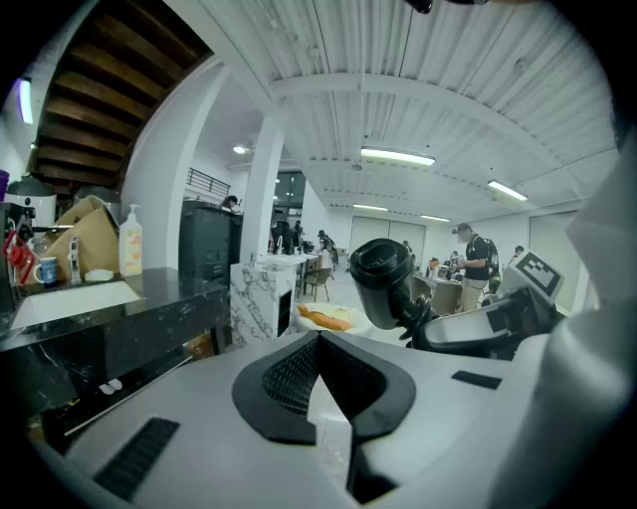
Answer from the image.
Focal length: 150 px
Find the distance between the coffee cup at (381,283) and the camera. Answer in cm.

approx. 14.8 centimeters

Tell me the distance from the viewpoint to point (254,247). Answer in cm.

approx. 156.8 centimeters

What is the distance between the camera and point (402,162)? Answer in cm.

approx. 245.3 centimeters

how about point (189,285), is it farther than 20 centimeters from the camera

yes

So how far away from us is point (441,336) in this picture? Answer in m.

approx. 0.098 meters

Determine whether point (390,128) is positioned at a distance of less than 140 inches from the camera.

yes

